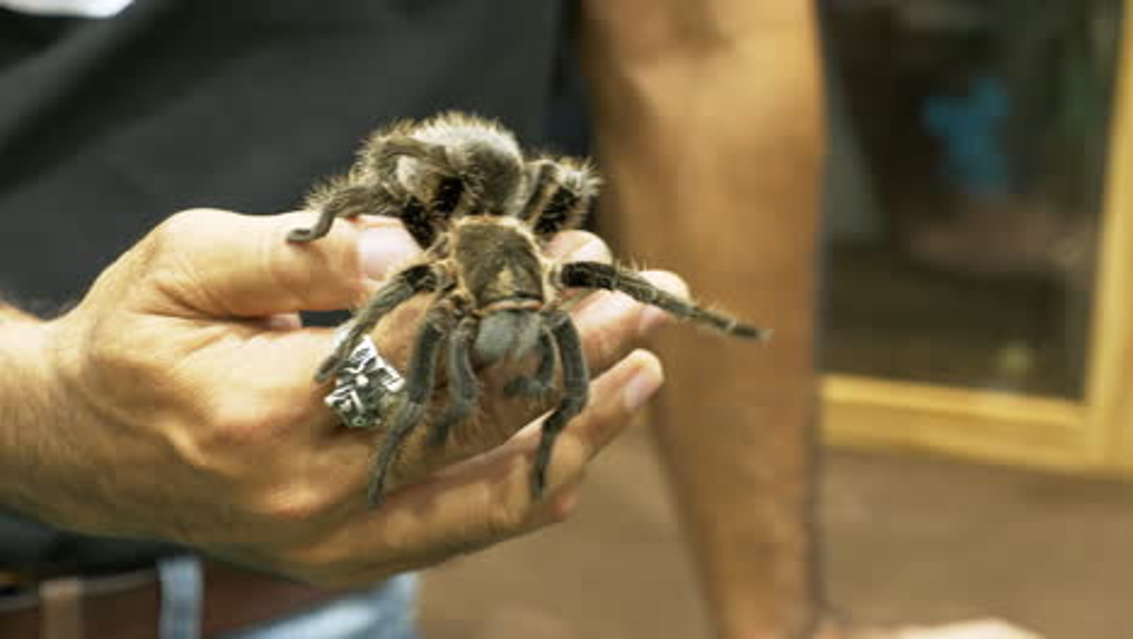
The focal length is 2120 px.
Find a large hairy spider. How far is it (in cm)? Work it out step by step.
Location: (478, 269)
Edge pixels: (400, 124), (565, 424)
Apparent size = sqrt((565 - 400)**2 + (424 - 124)**2) = 342 px
Real size ~ 8.5 cm
Distance = focal length * real size / apparent size = 2120 * 8.5 / 342 = 52.7 cm
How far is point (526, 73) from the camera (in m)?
0.711
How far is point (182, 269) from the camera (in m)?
0.511
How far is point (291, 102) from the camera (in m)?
0.675
